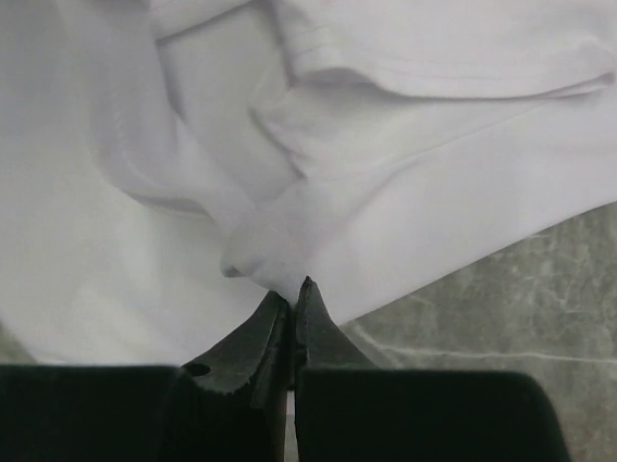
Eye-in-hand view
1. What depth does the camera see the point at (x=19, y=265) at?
around 8.0 in
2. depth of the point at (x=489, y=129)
around 8.4 in
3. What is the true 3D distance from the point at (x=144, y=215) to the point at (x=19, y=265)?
around 2.7 in
